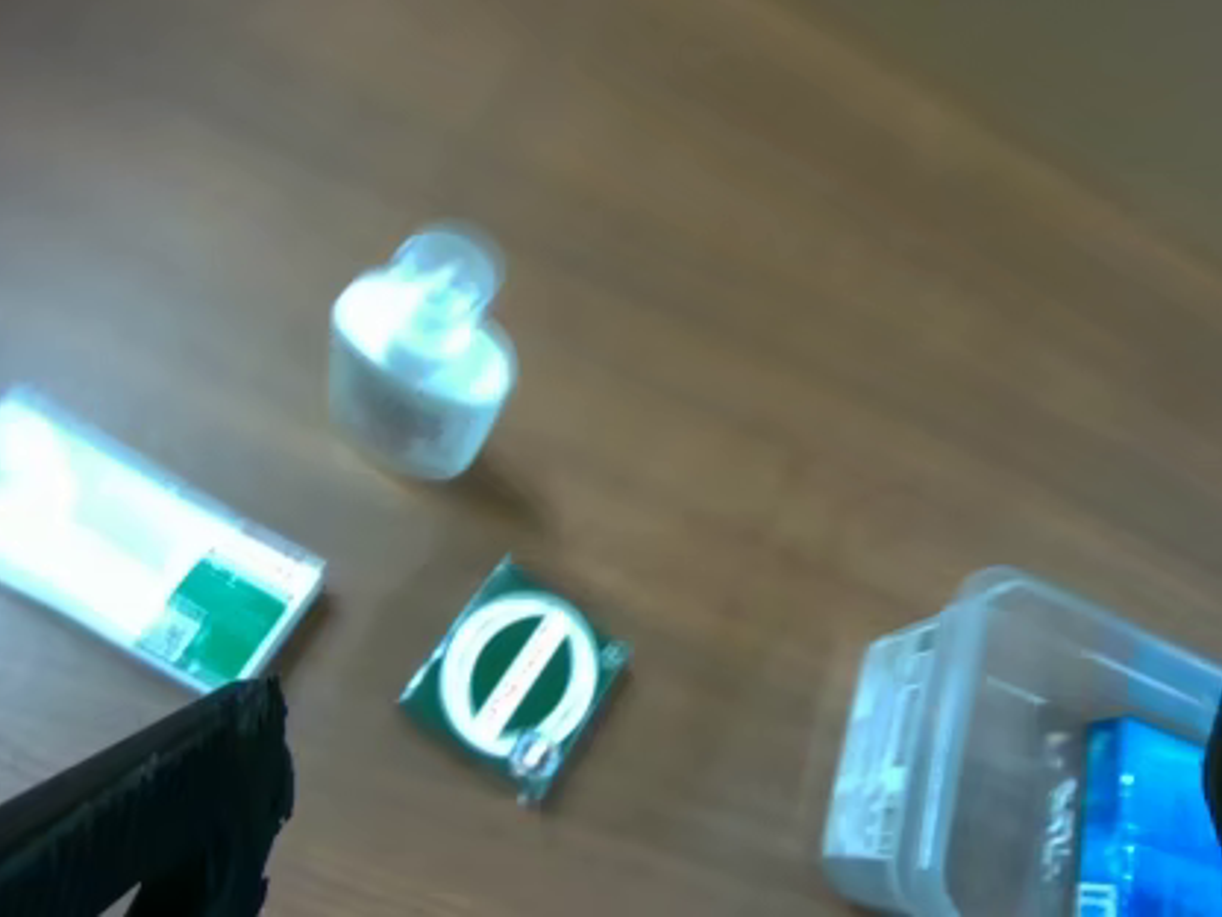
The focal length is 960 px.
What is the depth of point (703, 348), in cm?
46.9
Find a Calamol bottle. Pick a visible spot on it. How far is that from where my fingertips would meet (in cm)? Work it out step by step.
Where the fingertips would meet: at (746, 726), depth ≈ 9.5 cm
Calamol bottle: at (421, 362), depth ≈ 30.9 cm
Ahead = object depth - fingertip depth = 30.9 - 9.5 = 21.4 cm
Right of the fingertips ≈ -10.8 cm
Down from the fingertips ≈ -4.2 cm
Straight-line distance = √(ahead² + right² + down²) = √(21.4² + (-10.8)² + (-4.2)²) = 24.3 cm
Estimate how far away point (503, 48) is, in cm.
49.2
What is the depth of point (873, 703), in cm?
40.6
